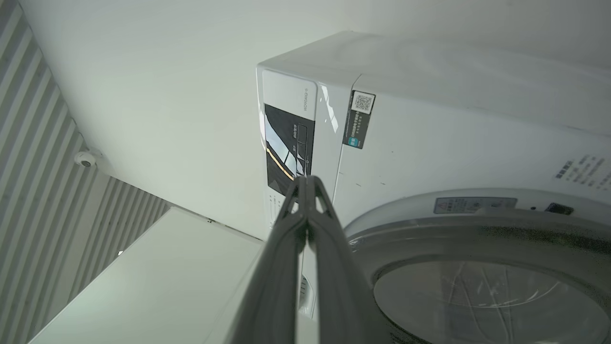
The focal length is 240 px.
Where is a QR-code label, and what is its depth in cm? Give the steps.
Position in the image: (361, 119)
Edge pixels: (350, 146), (364, 92)
Size in pixels = √((364 − 350)² + (146 − 92)²) = 56 px
Real size ≈ 6.7 cm
Depth = focal length × real size ÷ size in pixels = 240 × 6.7 ÷ 56 = 28.7 cm
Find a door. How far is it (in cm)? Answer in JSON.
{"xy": [477, 296], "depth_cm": 42.1}
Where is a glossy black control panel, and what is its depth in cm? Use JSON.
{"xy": [288, 147], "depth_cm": 35.8}
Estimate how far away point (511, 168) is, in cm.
23.8
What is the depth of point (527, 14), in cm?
57.0
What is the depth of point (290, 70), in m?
0.307
